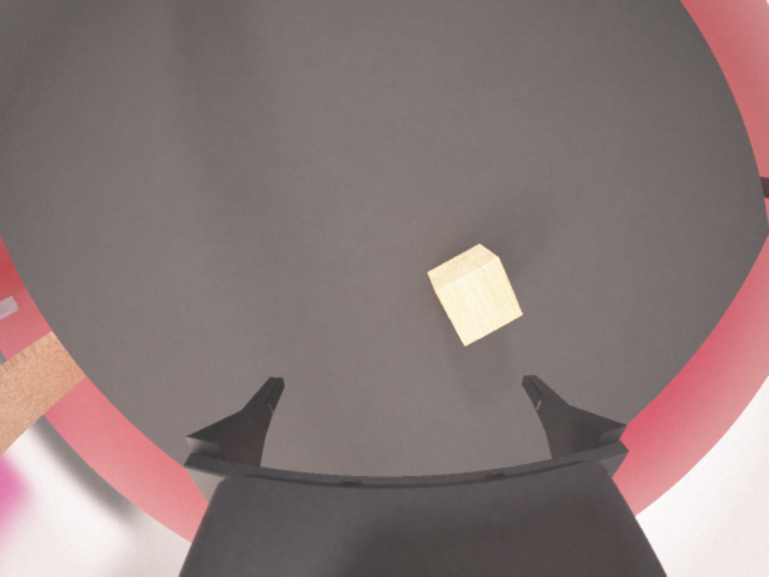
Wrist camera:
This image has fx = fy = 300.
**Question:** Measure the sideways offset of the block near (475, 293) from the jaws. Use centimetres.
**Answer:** I'd say 4.4 cm right.

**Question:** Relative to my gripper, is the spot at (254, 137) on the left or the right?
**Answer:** Should be left.

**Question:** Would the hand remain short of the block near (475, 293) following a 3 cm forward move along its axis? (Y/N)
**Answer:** Y

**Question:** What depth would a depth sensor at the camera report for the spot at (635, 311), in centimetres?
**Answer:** Roughly 22.1 cm.

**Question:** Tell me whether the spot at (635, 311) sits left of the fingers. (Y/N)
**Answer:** N

